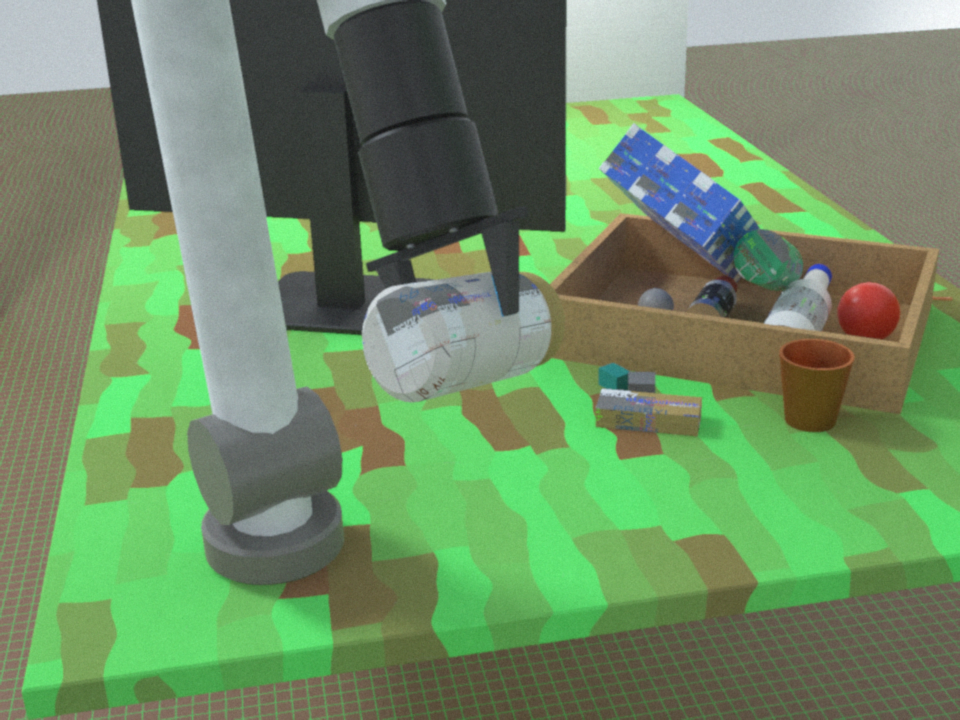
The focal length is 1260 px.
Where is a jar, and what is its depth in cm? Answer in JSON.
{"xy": [767, 260], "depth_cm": 138.4}
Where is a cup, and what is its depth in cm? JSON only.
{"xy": [814, 387], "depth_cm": 123.5}
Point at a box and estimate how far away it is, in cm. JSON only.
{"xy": [679, 198], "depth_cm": 139.4}
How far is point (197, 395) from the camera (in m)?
1.377
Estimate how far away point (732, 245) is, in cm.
145.5
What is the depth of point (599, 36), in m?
2.448
